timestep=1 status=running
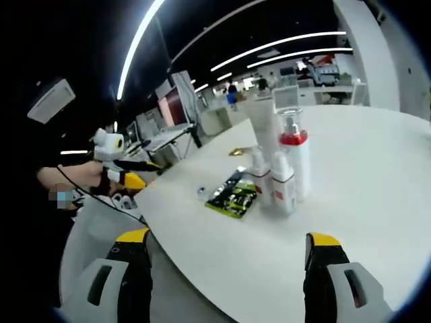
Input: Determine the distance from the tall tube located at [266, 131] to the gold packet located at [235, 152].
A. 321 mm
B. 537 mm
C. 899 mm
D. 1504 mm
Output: A
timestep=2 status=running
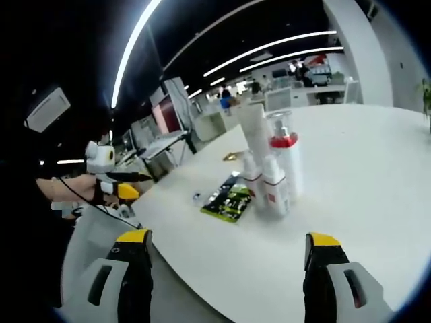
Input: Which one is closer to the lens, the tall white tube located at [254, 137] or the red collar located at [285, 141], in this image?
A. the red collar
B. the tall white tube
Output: A
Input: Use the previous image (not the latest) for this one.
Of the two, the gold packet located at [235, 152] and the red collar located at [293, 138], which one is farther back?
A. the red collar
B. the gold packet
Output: B
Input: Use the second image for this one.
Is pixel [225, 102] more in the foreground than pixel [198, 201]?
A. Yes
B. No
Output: B
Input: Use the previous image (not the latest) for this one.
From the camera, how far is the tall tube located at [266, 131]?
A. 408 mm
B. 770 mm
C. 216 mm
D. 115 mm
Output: C
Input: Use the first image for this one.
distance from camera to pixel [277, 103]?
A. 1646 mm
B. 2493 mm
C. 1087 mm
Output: A
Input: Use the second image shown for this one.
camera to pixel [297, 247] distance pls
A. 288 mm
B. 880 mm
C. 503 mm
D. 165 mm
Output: D
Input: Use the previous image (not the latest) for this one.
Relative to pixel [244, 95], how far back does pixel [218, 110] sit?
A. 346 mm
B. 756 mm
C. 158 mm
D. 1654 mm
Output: B
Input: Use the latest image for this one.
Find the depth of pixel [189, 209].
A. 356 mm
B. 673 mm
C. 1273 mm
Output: A
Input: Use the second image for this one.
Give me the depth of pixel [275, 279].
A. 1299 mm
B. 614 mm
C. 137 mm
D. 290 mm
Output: C
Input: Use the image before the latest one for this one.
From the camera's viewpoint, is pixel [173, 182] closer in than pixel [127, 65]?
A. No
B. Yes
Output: B
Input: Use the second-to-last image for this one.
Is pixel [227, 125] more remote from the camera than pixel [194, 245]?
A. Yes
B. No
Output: A
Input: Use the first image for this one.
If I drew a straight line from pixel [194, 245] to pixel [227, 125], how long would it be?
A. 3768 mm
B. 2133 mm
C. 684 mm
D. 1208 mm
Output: A
